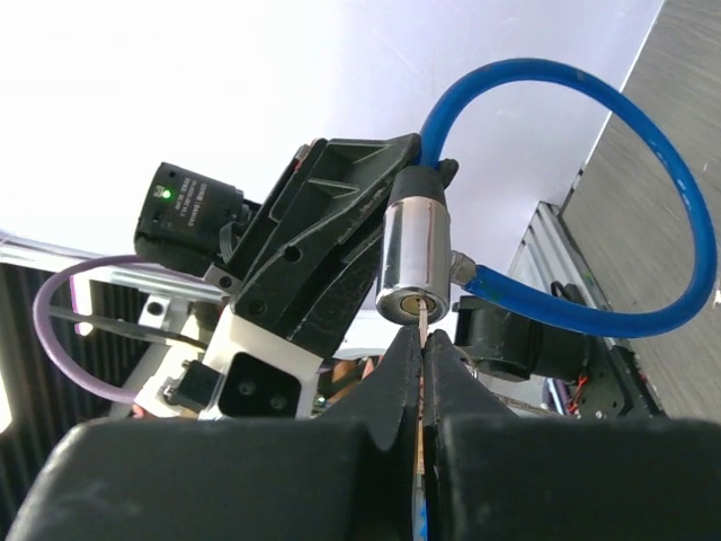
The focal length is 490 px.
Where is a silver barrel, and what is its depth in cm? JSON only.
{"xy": [415, 254], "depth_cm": 15.4}
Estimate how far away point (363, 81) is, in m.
0.673
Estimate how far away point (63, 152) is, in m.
0.712
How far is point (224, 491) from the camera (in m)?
0.031
